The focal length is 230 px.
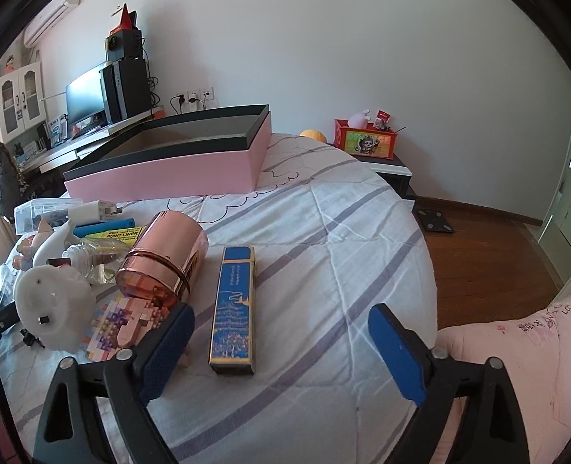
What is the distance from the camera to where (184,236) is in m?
0.131

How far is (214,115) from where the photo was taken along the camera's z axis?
15.21 inches

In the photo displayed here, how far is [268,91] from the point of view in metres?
1.181

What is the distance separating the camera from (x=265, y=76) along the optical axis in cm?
112.5

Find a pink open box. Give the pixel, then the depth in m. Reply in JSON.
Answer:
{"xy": [170, 165], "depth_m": 0.210}

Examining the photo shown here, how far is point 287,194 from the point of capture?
0.223 meters

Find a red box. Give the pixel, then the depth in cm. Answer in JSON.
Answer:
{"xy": [366, 143], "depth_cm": 113.5}

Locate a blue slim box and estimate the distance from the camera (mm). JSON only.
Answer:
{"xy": [234, 305], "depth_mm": 112}

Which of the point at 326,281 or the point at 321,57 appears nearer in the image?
the point at 326,281

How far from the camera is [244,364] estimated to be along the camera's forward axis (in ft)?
0.290

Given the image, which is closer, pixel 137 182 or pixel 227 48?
pixel 137 182

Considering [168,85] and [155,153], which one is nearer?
[155,153]

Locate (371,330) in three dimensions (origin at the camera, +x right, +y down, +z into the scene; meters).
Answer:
(0.043, 0.049, 0.104)

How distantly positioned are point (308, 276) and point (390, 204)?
4.86 inches

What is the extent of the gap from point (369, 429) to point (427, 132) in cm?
165.4

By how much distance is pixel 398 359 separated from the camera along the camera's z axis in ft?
0.238

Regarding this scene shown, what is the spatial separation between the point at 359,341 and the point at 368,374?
0.064ft

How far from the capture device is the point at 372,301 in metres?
0.126

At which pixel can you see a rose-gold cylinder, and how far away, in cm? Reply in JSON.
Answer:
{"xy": [163, 256], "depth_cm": 11.5}

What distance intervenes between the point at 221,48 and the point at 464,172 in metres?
1.861

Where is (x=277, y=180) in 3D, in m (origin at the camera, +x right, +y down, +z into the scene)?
(-0.008, -0.055, 0.247)
